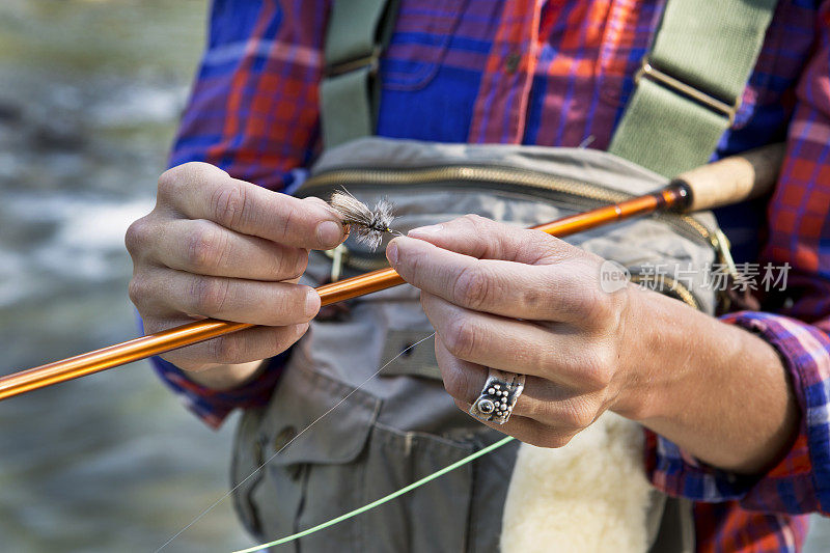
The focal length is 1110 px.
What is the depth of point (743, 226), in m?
0.53
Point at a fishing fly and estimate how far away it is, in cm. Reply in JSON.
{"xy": [364, 218], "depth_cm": 41.2}
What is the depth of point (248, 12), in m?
0.61
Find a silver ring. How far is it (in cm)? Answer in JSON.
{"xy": [498, 396], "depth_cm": 40.0}
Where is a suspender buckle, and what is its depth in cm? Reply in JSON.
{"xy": [687, 90], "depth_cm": 49.1}
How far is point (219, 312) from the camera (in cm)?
40.6
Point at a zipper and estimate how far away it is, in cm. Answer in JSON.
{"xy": [499, 184], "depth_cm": 48.5}
